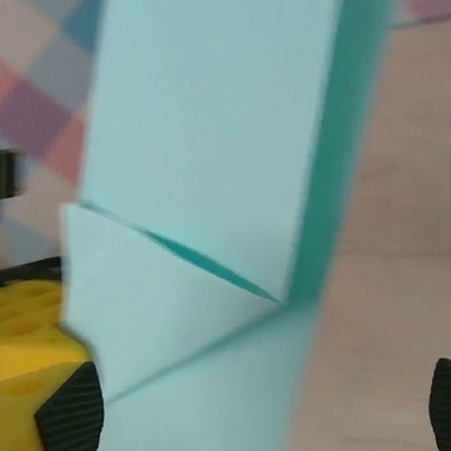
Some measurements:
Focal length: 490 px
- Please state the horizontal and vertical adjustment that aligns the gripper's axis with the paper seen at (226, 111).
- You'd move 0.9 centimeters left and 3.8 centimeters up.
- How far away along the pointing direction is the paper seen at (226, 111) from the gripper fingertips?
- About 5.2 centimeters, forward only.
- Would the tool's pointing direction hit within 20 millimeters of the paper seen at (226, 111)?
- no
